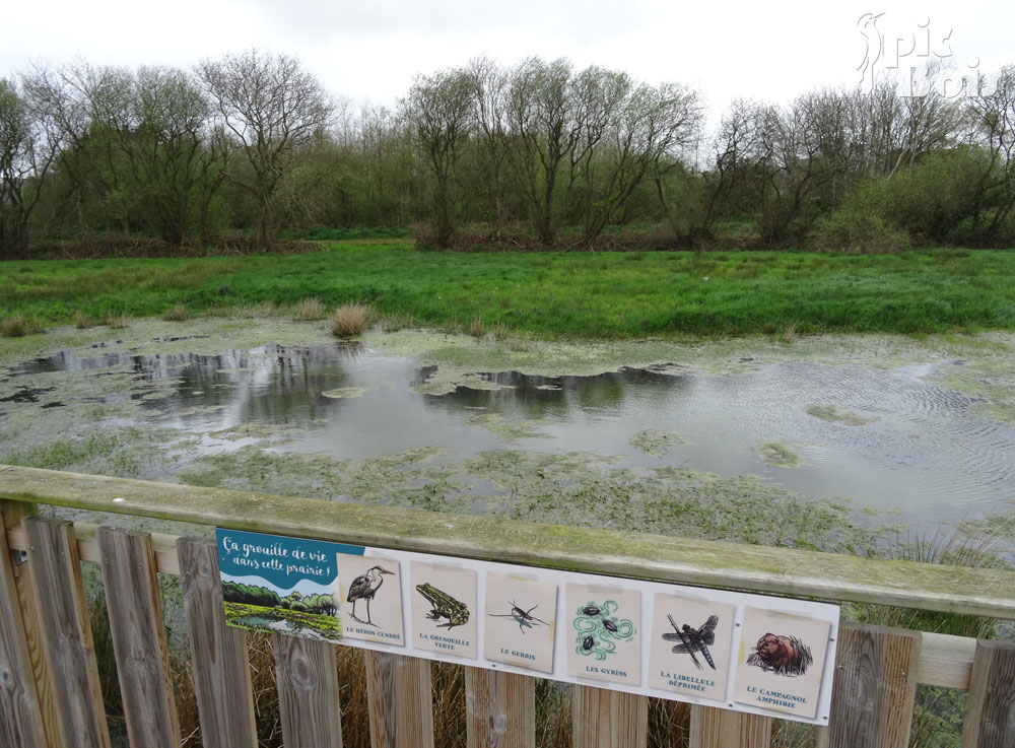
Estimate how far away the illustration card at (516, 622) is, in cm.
132.9
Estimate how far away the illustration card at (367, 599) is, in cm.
140.8
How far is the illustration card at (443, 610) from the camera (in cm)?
136.5
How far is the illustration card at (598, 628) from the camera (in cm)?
129.5
